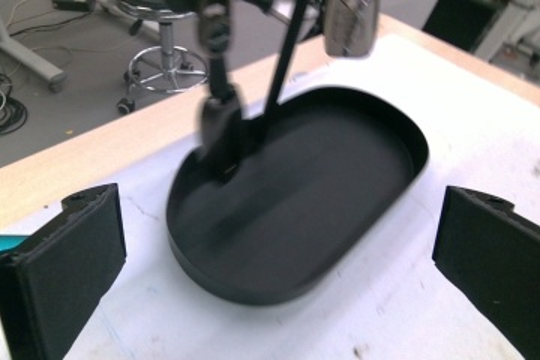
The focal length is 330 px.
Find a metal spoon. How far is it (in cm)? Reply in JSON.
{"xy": [353, 23], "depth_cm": 24.0}
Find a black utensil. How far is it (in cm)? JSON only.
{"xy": [222, 128], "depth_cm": 23.9}
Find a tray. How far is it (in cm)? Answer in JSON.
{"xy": [347, 195], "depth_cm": 32.0}
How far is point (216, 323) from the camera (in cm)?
23.0
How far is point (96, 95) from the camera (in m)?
1.342
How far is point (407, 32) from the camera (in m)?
0.611
